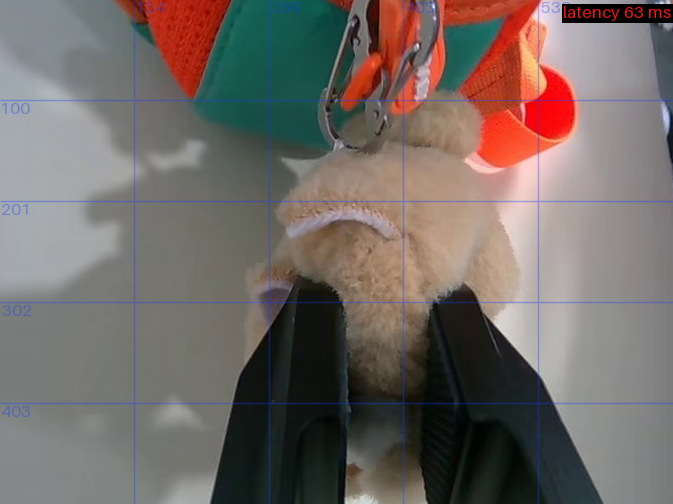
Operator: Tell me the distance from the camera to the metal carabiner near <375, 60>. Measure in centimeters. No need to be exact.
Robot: 8 cm
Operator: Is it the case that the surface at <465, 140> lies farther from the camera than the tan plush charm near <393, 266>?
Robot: Yes
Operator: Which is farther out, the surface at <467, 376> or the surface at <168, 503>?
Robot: The surface at <168, 503>
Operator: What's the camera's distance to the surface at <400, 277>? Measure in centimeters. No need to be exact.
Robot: 7 cm
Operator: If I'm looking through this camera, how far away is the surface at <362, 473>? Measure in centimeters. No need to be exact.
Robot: 8 cm
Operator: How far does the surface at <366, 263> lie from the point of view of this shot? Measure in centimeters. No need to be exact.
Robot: 7 cm
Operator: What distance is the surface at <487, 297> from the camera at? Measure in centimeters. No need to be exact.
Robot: 9 cm
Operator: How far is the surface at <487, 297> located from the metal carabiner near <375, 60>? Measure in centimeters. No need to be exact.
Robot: 5 cm
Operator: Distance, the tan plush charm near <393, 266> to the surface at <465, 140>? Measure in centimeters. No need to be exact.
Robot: 4 cm
